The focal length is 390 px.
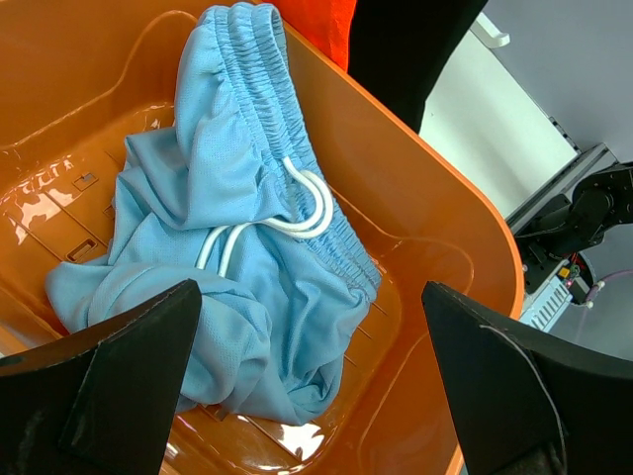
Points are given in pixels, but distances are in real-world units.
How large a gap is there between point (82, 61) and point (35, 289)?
0.592ft

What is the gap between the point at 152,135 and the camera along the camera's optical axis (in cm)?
33.1

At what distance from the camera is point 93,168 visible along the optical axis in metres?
0.348

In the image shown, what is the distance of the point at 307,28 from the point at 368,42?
13.9 centimetres

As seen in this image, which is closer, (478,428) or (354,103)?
(478,428)

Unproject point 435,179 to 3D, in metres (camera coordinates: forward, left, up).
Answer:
(0.310, -0.095, 0.049)

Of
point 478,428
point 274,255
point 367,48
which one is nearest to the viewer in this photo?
point 478,428

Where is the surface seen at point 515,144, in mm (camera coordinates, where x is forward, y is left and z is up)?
(627, -324, 157)

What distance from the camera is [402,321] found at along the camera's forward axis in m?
0.396

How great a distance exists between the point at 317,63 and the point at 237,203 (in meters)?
0.125

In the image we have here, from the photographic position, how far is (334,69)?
0.295 meters

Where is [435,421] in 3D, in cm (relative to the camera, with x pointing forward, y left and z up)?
(25.2, -7.7, -11.8)

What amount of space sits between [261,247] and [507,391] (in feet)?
0.853

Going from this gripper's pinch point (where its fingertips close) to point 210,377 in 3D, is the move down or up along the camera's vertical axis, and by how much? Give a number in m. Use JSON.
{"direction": "down", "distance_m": 0.073}

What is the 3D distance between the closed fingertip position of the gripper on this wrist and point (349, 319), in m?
0.180

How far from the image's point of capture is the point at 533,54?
2.271 ft

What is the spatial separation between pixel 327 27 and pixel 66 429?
0.283 meters

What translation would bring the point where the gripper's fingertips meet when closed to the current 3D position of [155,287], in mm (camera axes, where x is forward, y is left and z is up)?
(108, 107, -12)

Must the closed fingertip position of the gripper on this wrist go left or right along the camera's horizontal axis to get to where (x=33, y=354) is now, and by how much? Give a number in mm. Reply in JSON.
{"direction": "left", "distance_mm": 56}

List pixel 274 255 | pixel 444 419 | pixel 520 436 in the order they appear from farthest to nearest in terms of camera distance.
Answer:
pixel 274 255, pixel 444 419, pixel 520 436

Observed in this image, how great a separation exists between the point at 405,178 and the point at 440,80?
0.373 m

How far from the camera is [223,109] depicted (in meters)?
0.278

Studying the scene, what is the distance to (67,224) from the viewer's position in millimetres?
325

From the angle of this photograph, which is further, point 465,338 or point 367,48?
point 367,48

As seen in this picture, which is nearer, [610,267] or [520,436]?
[520,436]

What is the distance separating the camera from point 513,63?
716 mm

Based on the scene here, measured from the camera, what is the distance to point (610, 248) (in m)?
0.606
